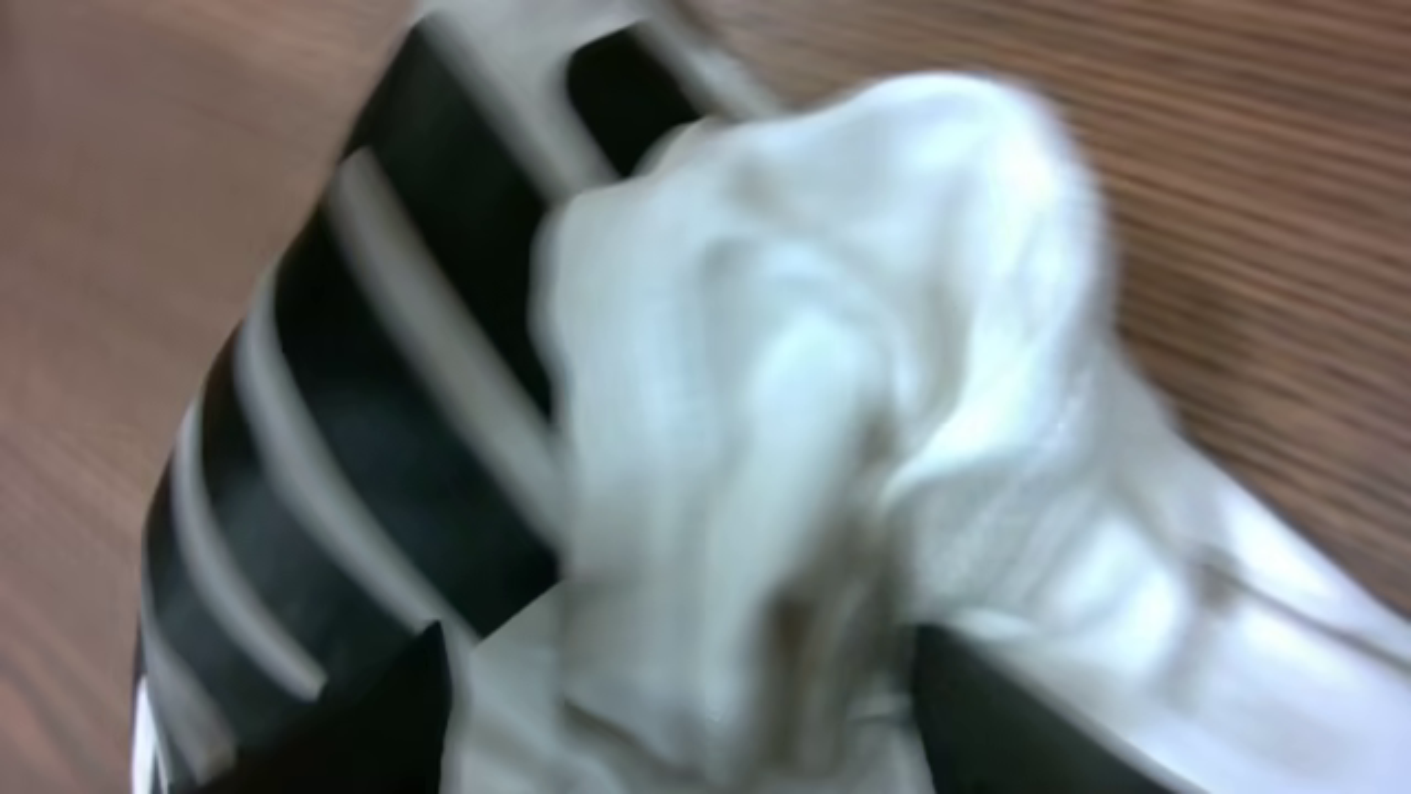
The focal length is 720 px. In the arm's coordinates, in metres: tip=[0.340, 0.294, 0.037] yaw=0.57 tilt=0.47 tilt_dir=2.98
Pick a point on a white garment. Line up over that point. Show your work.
White garment: at (878, 453)
Spot straight below the gripper: (697, 657)
Gap right in the picture ≈ 0.021 m
Gap up in the picture ≈ 0.025 m
Picture right, in the arm's axes = (cos(yaw), sin(yaw)) = (cos(0.57), sin(0.57)) = (0.842, 0.540)
Picture up, in the arm's axes = (-sin(yaw), cos(yaw)) = (-0.540, 0.842)
Move = gap right × picture right + gap up × picture up = 0.021 × (0.842, 0.540) + 0.025 × (-0.540, 0.842) = (0.004, 0.032) m
New position = tip + move = (0.340, 0.294) + (0.004, 0.032) = (0.344, 0.326) m
Distance to move = √(0.004² + 0.032²) = 0.032 m
Lined up to begin with (within 0.02 m)? 0.032 ≥ 0.02, so no
